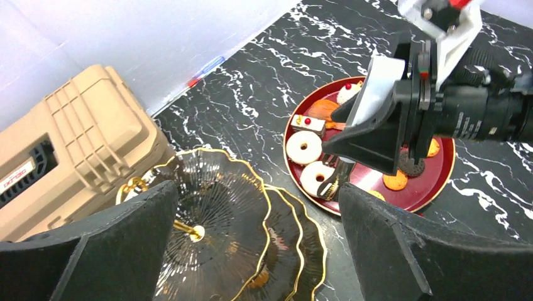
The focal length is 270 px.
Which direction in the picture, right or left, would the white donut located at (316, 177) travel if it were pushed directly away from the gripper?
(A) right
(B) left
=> (A) right
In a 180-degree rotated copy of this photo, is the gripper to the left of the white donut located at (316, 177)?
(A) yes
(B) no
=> (B) no
